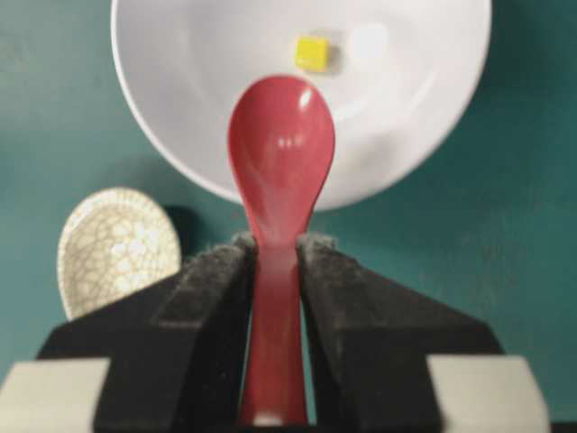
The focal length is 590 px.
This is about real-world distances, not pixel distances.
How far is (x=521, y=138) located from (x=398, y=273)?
90mm

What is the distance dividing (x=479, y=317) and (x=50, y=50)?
26.4 cm

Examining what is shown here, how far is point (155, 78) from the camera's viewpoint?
0.822 ft

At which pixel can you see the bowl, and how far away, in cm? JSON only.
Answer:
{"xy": [181, 73], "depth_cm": 26.6}

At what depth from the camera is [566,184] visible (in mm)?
286

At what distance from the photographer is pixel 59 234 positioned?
31.5cm

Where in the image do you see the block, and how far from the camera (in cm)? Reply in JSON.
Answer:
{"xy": [313, 53], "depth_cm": 27.1}

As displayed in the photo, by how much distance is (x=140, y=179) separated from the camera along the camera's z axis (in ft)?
1.014

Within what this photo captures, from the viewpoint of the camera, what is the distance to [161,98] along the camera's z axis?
0.250 m

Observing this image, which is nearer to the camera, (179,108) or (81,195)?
(179,108)

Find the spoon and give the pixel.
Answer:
[281,153]

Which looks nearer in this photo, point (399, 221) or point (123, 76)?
point (123, 76)

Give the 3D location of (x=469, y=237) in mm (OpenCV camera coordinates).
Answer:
(92, 6, 292)

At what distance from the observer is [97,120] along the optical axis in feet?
1.023

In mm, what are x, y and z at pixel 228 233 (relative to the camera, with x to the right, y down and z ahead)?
(-29, 4, 305)

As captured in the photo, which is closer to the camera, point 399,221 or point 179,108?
point 179,108

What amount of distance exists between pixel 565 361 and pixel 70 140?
10.94 inches

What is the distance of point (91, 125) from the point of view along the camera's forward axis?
12.29 inches

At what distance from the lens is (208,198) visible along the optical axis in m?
0.306

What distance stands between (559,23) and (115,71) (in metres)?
0.226
